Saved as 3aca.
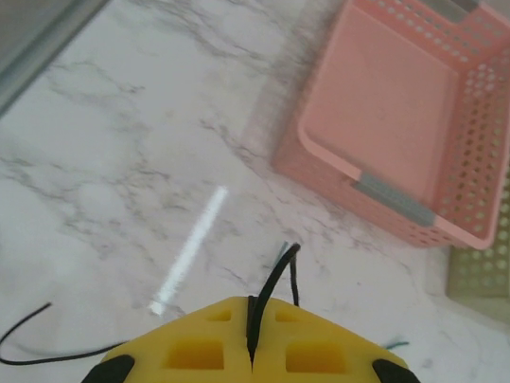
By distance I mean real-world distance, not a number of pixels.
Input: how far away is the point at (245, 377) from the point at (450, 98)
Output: 51.7 cm
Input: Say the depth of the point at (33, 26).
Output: 35.6 cm
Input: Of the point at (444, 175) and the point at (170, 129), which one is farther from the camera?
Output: the point at (444, 175)
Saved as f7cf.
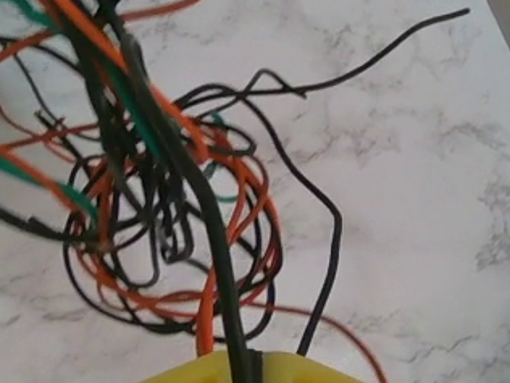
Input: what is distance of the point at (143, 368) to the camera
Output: 28.3 cm
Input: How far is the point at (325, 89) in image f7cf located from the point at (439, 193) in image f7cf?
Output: 11.7 cm
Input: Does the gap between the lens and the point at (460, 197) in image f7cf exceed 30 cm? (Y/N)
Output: Y
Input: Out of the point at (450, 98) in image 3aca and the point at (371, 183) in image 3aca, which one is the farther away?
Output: the point at (450, 98) in image 3aca
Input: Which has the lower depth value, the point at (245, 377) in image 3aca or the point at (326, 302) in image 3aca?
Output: the point at (245, 377) in image 3aca
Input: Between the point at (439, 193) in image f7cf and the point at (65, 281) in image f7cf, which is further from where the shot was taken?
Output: the point at (439, 193) in image f7cf
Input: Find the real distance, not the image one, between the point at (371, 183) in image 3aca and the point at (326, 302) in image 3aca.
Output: 12.6 cm
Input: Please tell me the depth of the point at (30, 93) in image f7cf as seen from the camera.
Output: 28.5 cm
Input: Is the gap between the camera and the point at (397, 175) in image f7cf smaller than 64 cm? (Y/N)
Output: Y
